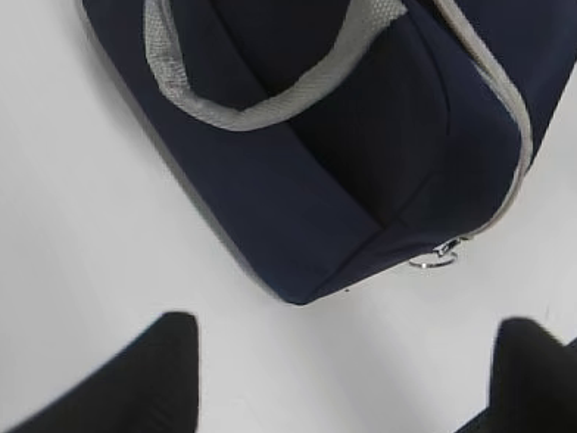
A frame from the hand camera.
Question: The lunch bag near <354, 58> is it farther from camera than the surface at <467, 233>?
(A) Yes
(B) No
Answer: B

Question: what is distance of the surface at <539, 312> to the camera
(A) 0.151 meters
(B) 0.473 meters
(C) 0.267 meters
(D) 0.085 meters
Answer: B

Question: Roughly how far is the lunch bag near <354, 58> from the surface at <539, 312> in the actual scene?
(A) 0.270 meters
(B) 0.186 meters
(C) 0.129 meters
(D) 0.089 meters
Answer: A

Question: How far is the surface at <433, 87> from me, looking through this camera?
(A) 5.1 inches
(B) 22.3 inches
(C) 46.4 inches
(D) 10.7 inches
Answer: D

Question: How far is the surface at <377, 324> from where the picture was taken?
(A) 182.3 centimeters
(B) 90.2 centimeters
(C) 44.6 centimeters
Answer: C

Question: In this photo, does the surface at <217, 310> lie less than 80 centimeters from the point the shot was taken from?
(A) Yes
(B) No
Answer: A

